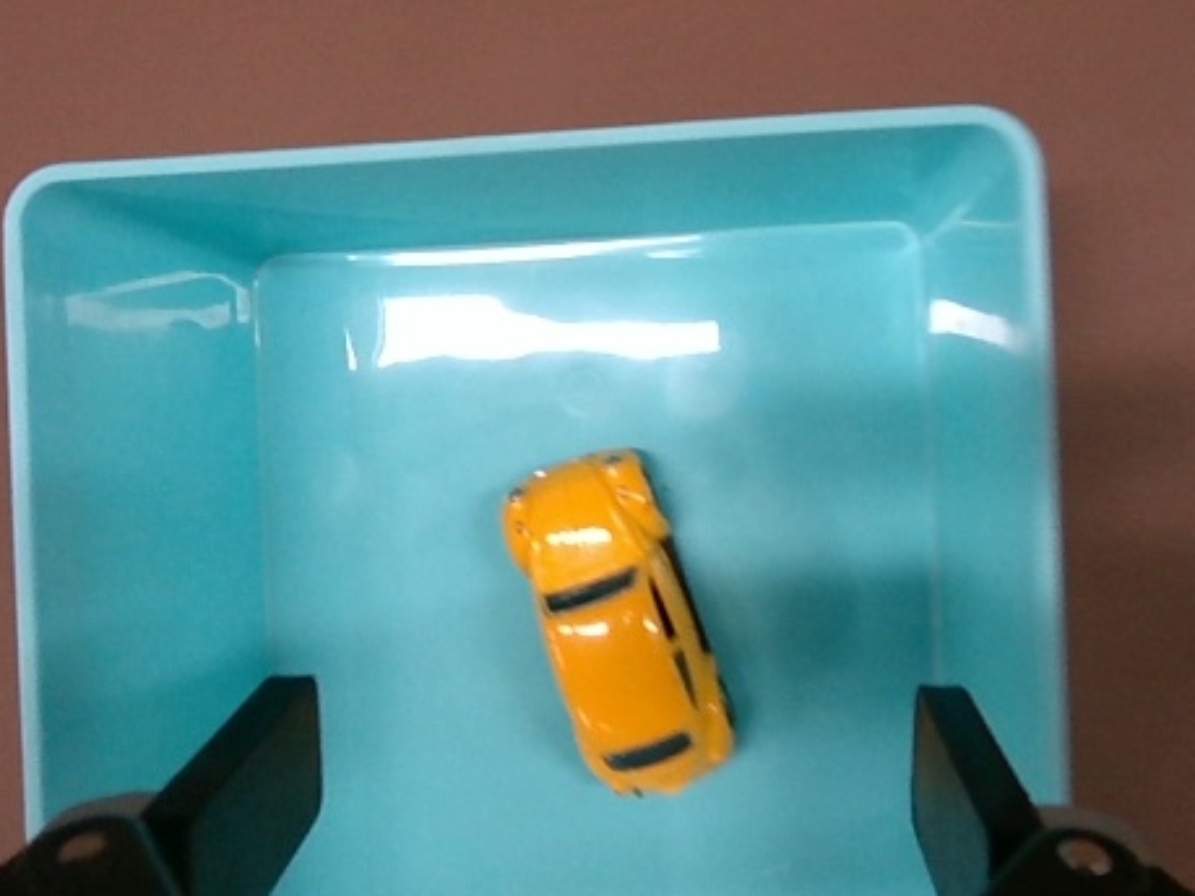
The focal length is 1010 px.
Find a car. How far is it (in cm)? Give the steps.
Location: (613, 618)
Opposite edges: (561, 463), (678, 789)
Apparent size = sqrt((678 - 561)**2 + (789 - 463)**2) = 346 px
Actual size ~ 10.2 cm
Distance from the camera = focal length * actual size / apparent size = 1010 * 10.2 / 346 = 29.8 cm
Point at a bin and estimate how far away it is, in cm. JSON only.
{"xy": [22, 509], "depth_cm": 24.2}
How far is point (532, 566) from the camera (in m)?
0.301
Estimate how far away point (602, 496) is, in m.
0.301
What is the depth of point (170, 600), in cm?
29.0
